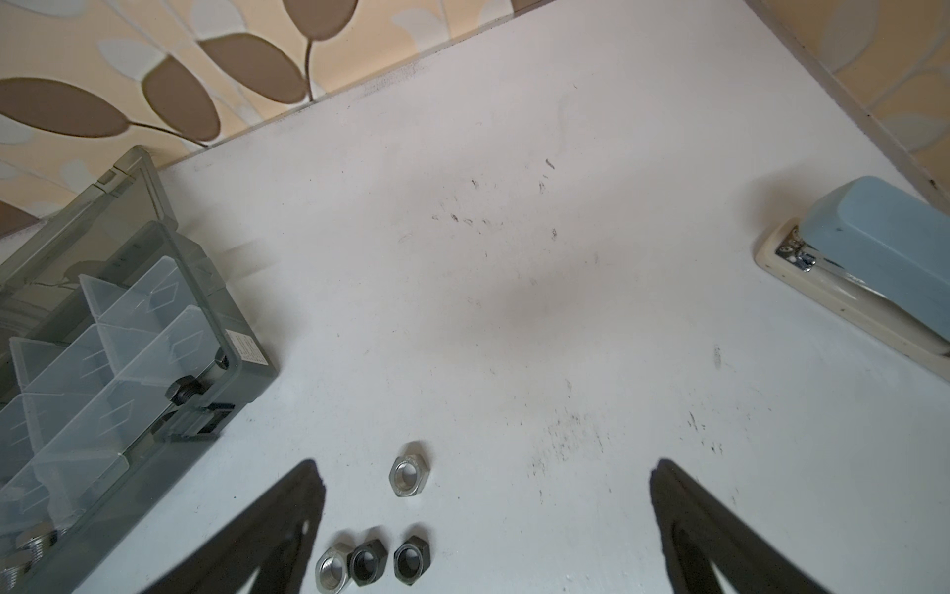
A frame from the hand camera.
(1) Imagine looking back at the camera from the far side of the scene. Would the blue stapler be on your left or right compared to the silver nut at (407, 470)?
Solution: left
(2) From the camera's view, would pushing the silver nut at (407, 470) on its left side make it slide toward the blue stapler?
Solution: yes
